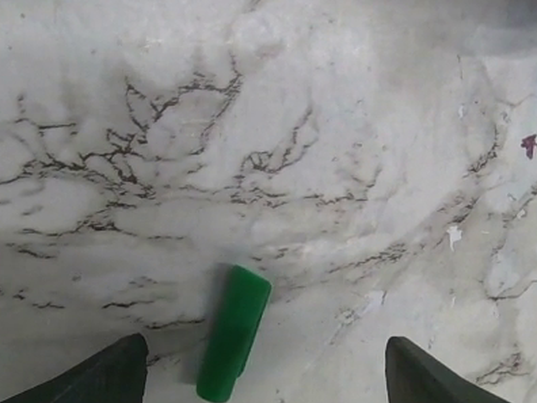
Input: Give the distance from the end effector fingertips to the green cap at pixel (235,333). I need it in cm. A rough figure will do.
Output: 1 cm
